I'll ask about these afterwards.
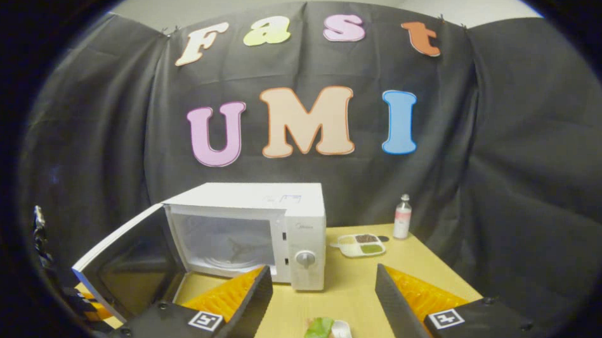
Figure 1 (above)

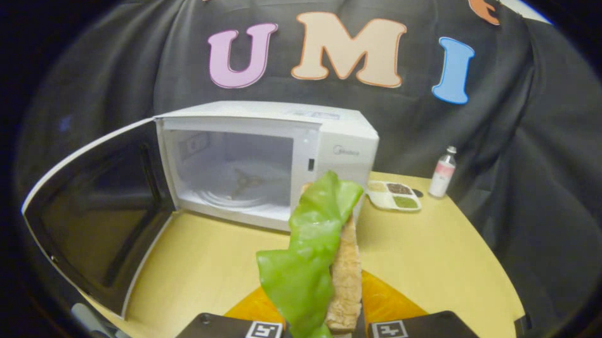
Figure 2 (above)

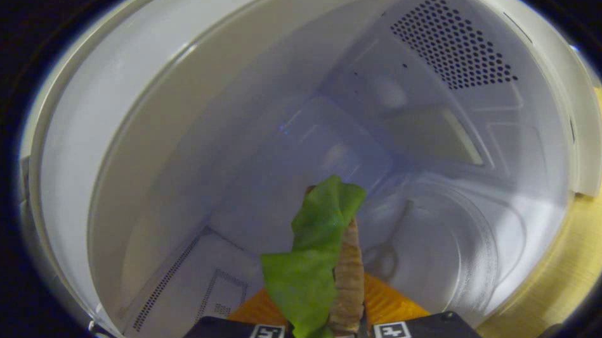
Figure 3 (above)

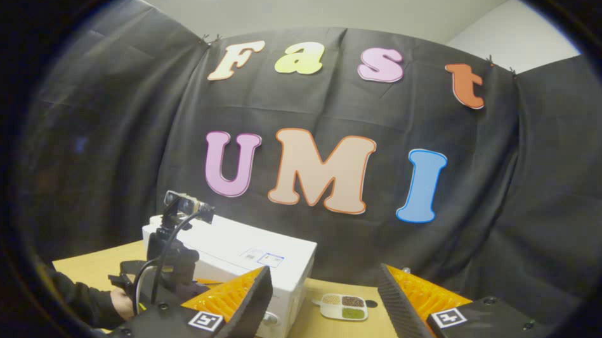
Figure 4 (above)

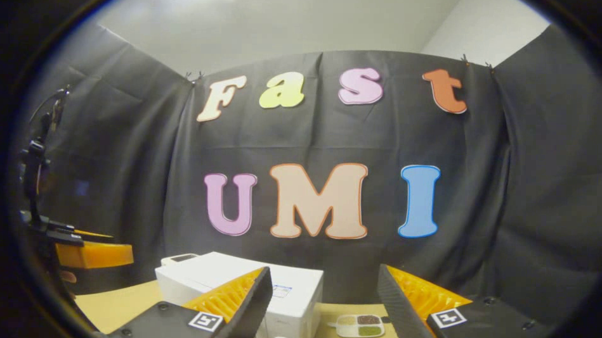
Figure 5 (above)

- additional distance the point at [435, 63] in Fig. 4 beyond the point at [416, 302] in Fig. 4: 555 mm.
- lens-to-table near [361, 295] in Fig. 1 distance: 393 mm.
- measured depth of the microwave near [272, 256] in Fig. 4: 427 mm.
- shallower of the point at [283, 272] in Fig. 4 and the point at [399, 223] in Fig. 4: The point at [283, 272] in Fig. 4.
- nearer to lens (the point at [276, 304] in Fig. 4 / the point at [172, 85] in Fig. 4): The point at [276, 304] in Fig. 4.
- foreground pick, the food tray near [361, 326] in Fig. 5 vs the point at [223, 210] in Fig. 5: The food tray near [361, 326] in Fig. 5.
